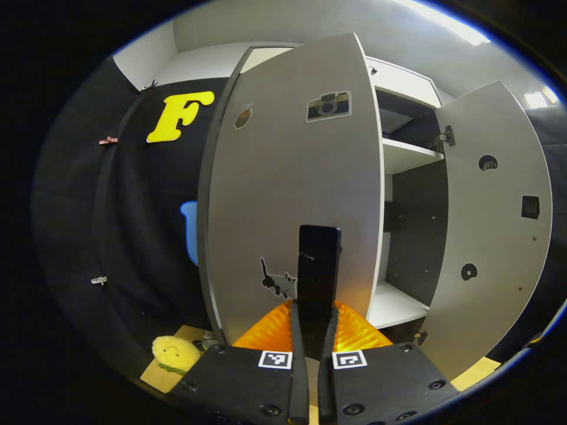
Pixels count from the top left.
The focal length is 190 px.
If I'm looking through this camera, how far away is the handle near x=318, y=265 (centimetres)? Answer in JSON.
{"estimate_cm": 11.2}

I want to know how far the cat sticker near x=279, y=282 is from the camera. Use centimetres. Answer in JSON.
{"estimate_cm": 17.1}

What is the depth value of the point at x=372, y=227 (centimetres)? Answer in JSON.
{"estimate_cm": 12.2}

